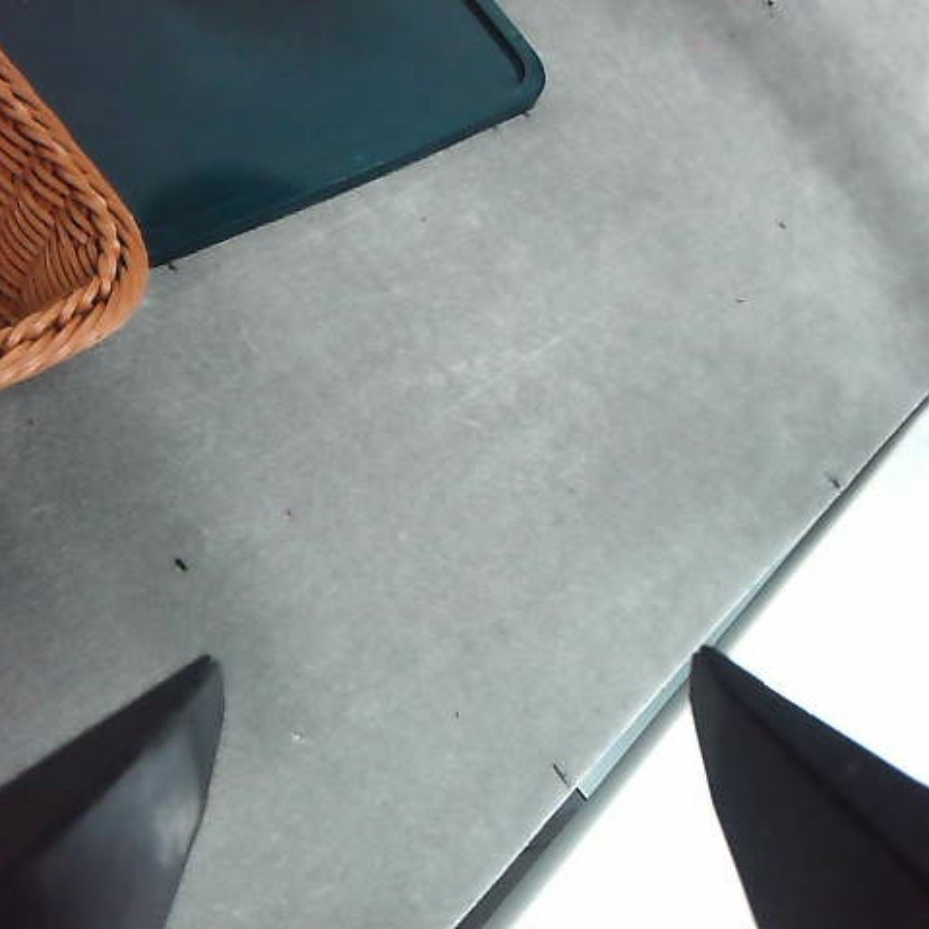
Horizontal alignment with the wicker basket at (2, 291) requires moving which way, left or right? Left.
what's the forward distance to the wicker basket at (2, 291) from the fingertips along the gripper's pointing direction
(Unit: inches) 8.0 in.
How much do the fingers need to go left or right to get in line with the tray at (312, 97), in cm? 6.9 cm to the left.
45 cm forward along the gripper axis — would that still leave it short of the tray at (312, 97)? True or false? False.
